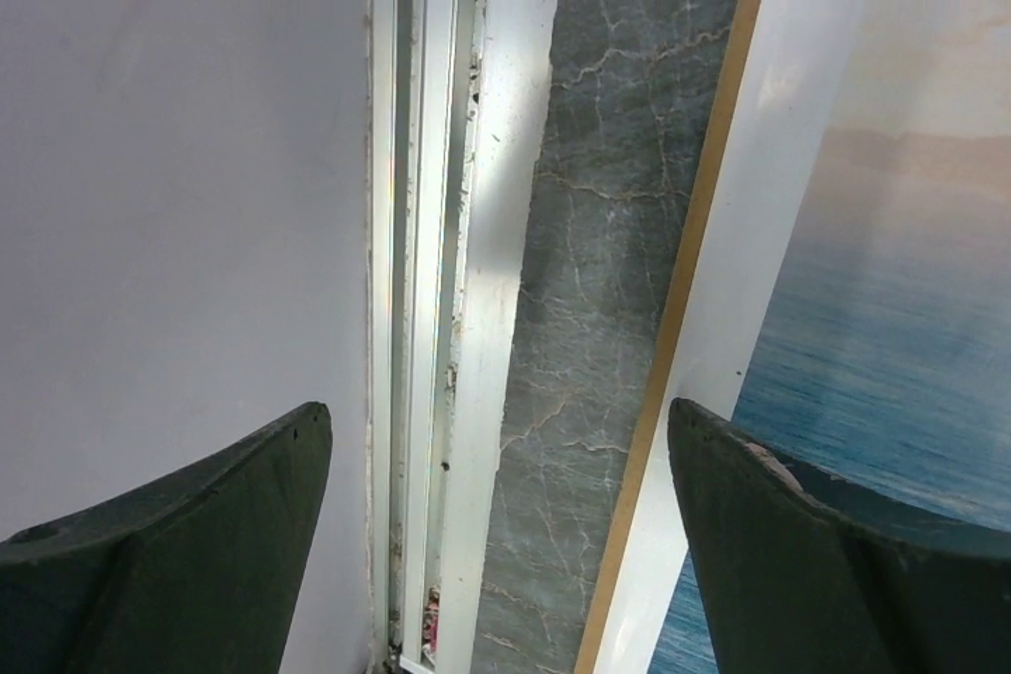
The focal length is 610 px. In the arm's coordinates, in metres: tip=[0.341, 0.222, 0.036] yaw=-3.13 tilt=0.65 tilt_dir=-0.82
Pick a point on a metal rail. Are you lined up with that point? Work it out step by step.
Metal rail: pixel (441, 281)
Where the gripper would land, going straight down: (538, 373)
Error right in the picture: about -0.047 m
Error up in the picture: about 0.014 m
Picture right, in the arm's axes = (cos(yaw), sin(yaw)) = (cos(-3.13), sin(-3.13)) = (-1.000, -0.012)
Picture up, in the arm's axes = (-sin(yaw), cos(yaw)) = (0.012, -1.000)
Move = error right * picture right + error up * picture up = -0.047 * (-1.000, -0.012) + 0.014 * (0.012, -1.000) = (0.047, -0.013) m
New position = tip + move = (0.341, 0.222) + (0.047, -0.013) = (0.388, 0.209) m
Length of the move = sqrt(0.047^2 + (-0.013)^2) = 0.049 m
Lined up (within 0.02 m)? 0.049 >= 0.02, so no
